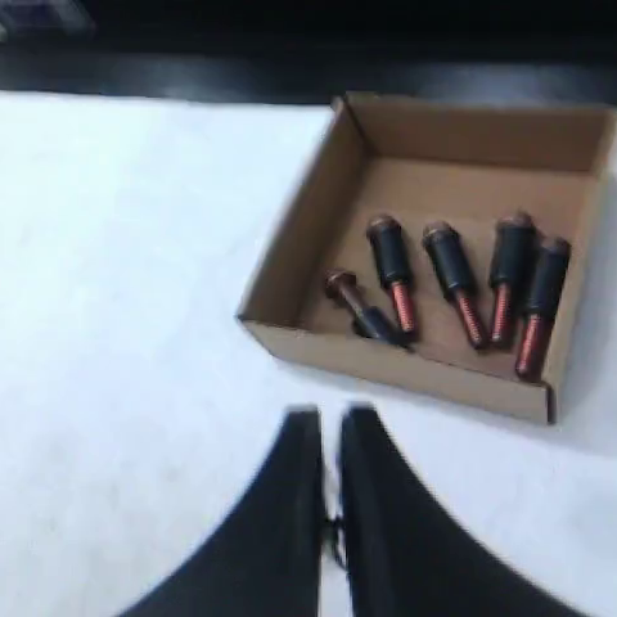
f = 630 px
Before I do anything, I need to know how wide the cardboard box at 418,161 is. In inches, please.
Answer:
Somewhere near 5.9 inches.
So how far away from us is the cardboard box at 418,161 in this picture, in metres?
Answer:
It's 0.388 metres away.
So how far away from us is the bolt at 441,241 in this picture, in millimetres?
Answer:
That's 340 millimetres.
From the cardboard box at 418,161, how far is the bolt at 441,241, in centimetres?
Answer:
approx 7.1 centimetres
